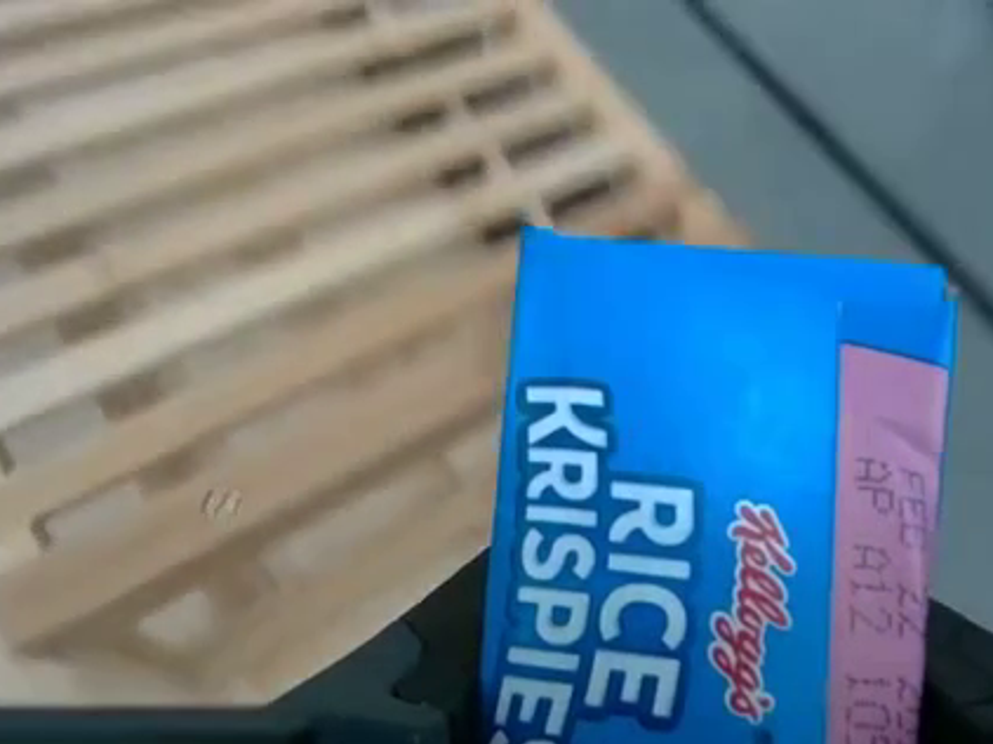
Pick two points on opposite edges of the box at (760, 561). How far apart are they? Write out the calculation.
Physical span ≈ 3.8 cm
Opposite edges: (492, 535), (923, 577)
Apparent span = √((923 − 492)² + (577 − 535)²) = 433 px
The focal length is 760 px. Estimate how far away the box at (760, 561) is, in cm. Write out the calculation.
Distance = focal length × physical span / apparent span = 760 × 3.8 / 433 = 6.7 cm
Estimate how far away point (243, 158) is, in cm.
24.6
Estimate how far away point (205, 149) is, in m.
0.246
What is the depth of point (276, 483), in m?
0.210
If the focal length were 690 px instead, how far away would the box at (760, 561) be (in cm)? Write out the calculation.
Distance = focal length × physical span / apparent span = 690 × 3.8 / 433 = 6.1 cm
